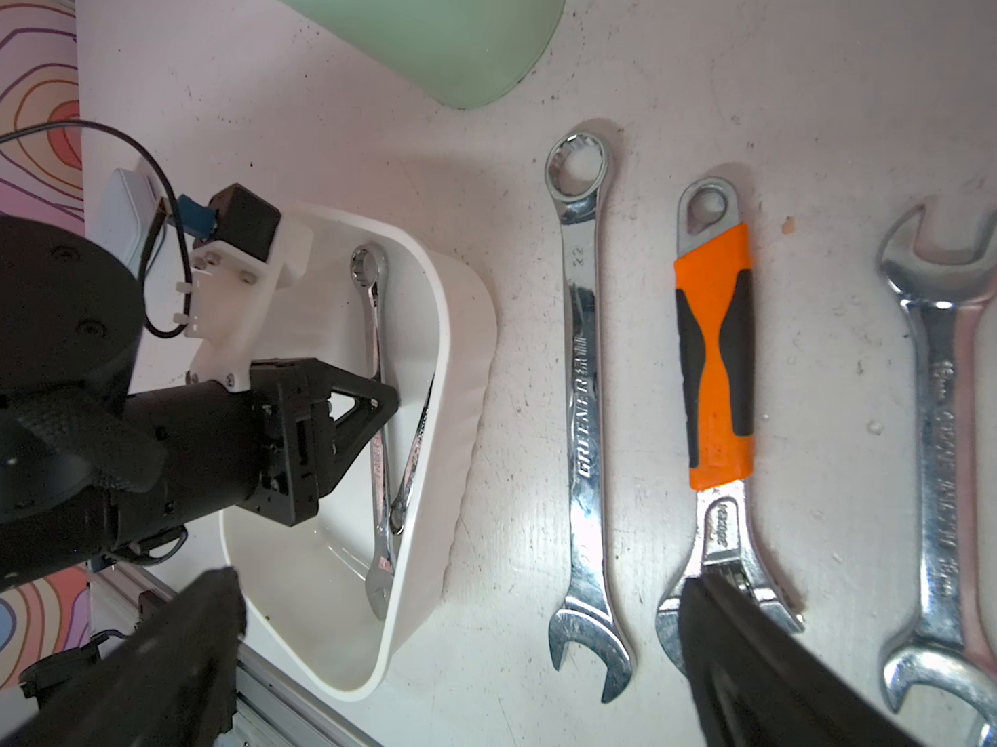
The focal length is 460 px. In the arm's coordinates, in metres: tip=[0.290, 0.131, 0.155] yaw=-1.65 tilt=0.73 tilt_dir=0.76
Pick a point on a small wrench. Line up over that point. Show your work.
Small wrench: pixel (367, 259)
Spot straight below the gripper: (648, 452)
Offset right in the image: about -0.181 m
Offset up in the image: about 0.100 m
Image right, in the arm's axes = (cos(yaw), sin(yaw)) = (cos(-1.65), sin(-1.65)) = (-0.079, -0.997)
Image up, in the arm's axes = (-sin(yaw), cos(yaw)) = (0.997, -0.079)
Move = offset right * image right + offset up * image up = -0.181 * (-0.079, -0.997) + 0.100 * (0.997, -0.079) = (0.114, 0.173) m
Target = tip + move = (0.290, 0.131) + (0.114, 0.173) = (0.404, 0.304) m
Length of the move = sqrt(0.114^2 + 0.173^2) = 0.207 m
Lined up before moving (within 0.02 m)? 0.207 >= 0.02, so no
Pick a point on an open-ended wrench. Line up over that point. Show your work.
Open-ended wrench: pixel (584, 623)
Spot straight below the gripper: (648, 452)
Offset right in the image: about -0.030 m
Offset up in the image: about -0.086 m
Image right, in the arm's axes = (cos(yaw), sin(yaw)) = (cos(-1.65), sin(-1.65)) = (-0.079, -0.997)
Image up, in the arm's axes = (-sin(yaw), cos(yaw)) = (0.997, -0.079)
Move = offset right * image right + offset up * image up = -0.030 * (-0.079, -0.997) + (-0.086) * (0.997, -0.079) = (-0.083, 0.037) m
Target = tip + move = (0.290, 0.131) + (-0.083, 0.037) = (0.207, 0.168) m
Length of the move = sqrt((-0.083)^2 + 0.037^2) = 0.091 m
Lined up before moving (within 0.02 m)? 0.091 >= 0.02, so no
